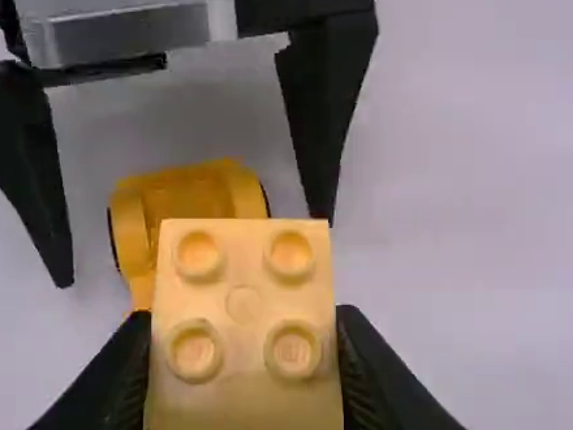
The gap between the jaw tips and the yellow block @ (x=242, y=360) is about 0.009 m.
